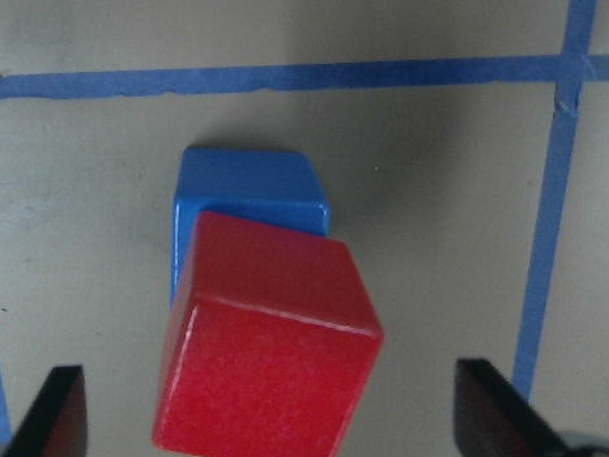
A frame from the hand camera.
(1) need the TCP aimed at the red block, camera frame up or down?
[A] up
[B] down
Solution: A
